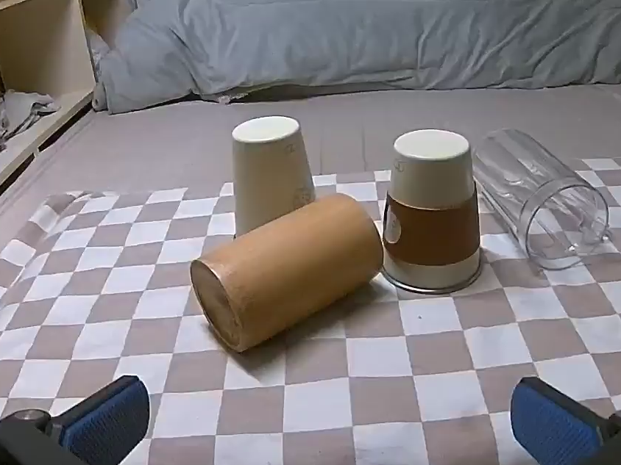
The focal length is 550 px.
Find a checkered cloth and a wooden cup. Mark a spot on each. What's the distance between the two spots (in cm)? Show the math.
Checkered cloth: at (369, 418), depth ≈ 30.6 cm
Wooden cup: at (255, 286), depth ≈ 33.6 cm
Difference in the image plane ≈ 10.1 cm
Depth difference = 33.6 - 30.6 = 3.0 cm
Straight-line distance = sqrt(difference in the image plane^2 + depth difference^2) = sqrt(10.1^2 + 3.0^2) = 10.5 cm
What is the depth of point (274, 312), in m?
0.35
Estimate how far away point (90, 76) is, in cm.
109.8
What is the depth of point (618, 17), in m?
1.04
